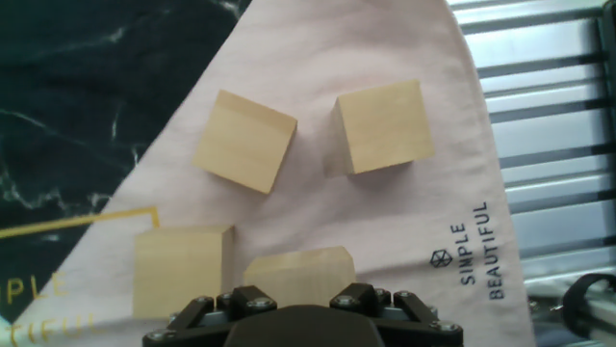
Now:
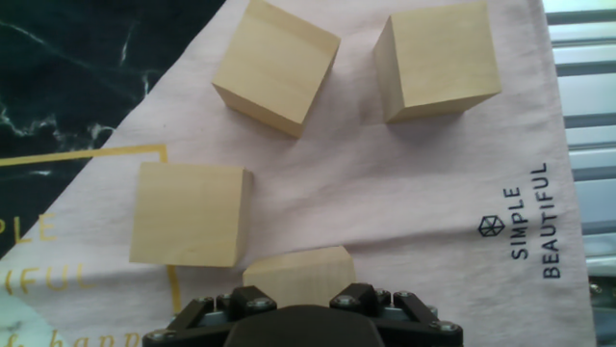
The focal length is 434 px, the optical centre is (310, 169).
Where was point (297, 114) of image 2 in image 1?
[266, 183]
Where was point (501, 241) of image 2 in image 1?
[452, 270]
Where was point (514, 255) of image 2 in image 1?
[463, 282]
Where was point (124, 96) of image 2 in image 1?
[117, 168]
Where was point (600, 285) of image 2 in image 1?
[538, 303]
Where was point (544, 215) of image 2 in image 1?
[485, 247]
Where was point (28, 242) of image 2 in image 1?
[44, 297]
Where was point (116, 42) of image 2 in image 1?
[106, 122]
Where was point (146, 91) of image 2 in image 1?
[136, 161]
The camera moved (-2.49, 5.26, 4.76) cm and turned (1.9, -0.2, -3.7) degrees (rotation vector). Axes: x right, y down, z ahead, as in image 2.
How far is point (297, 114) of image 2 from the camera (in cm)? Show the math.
In image 1: (266, 183)
Lens distortion: small
Corrected for the turn = (266, 183) rotated by (-1.9, 0.2, 3.7) degrees = (266, 195)
Disparity in y = 195 - 114 = 81 px
Pixels from centre = 195 - 169 = 26 px
Depth = (focal length * move down - pixels from centre * move ahead) / disparity = (434 * 5.26 - 26 * 4.76) / 81 = (2282.84 - 123.76) / 81 = 2159.08 / 81 = 26.7 cm
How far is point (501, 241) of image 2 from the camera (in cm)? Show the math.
In image 1: (452, 270)
Lens distortion: small
Corrected for the turn = (452, 270) rotated by (-1.9, 0.2, 3.7) degrees = (448, 295)
Disparity in y = 295 - 241 = 54 px
Pixels from centre = 295 - 169 = 126 px
Depth = (focal length * move down - pixels from centre * move ahead) / disparity = (434 * 5.26 - 126 * 4.76) / 54 = (2282.84 - 599.76) / 54 = 1683.08 / 54 = 31.2 cm
